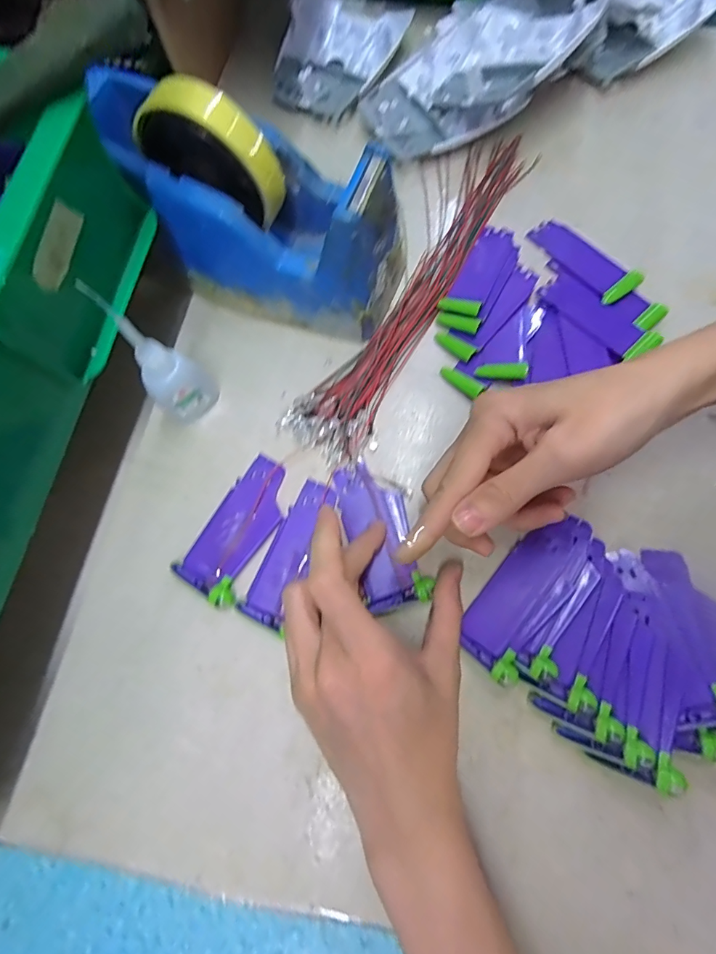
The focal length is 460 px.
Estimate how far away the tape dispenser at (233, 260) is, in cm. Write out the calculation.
Edge pixels: (103, 147), (402, 237)
Actual span ≈ 18.7 cm
Span in the image = sqrt((402 - 103)^2 + (237 - 147)^2) = 312 px
Depth = focal length * actual span / span in the image = 460 * 18.7 / 312 = 27.6 cm
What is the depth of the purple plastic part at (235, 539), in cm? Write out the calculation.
Edge pixels: (284, 469), (193, 587)
Actual span ≈ 9.1 cm
Span in the image = sqrt((284 - 193)^2 + (587 - 469)^2) = 149 px
Depth = focal length * actual span / span in the image = 460 * 9.1 / 149 = 28.1 cm
